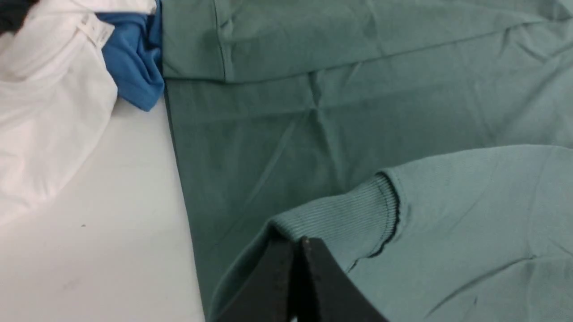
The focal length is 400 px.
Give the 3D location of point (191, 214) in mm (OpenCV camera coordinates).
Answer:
(-87, 44, 366)

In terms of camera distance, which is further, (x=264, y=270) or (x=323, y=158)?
(x=323, y=158)

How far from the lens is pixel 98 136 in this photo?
36.3cm

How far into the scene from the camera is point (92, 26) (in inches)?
13.46

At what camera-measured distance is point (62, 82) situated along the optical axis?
0.332m

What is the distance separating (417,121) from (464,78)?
78mm

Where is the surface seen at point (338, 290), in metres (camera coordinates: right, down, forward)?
(0.011, 0.026, 0.085)

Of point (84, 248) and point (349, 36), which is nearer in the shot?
point (84, 248)

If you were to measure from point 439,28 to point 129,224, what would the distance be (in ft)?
1.249

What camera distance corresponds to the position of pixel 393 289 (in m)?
0.337

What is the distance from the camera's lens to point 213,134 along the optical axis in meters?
0.388

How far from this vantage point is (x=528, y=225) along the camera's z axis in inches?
13.90

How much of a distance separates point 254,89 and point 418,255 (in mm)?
218

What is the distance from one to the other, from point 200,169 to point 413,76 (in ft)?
0.797

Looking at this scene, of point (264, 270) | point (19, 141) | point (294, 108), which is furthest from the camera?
point (294, 108)

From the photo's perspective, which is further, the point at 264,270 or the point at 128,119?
the point at 128,119

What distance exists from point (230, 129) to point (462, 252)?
235mm

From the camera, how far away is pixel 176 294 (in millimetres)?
347

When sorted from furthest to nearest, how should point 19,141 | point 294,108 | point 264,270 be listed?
point 294,108
point 19,141
point 264,270

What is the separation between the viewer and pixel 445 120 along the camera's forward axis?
0.421 metres

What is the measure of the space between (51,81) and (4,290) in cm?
17.6

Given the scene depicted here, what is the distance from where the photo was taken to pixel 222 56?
404 millimetres

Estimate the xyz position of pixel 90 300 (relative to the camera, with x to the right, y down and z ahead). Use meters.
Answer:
(-0.164, 0.112, 0.338)
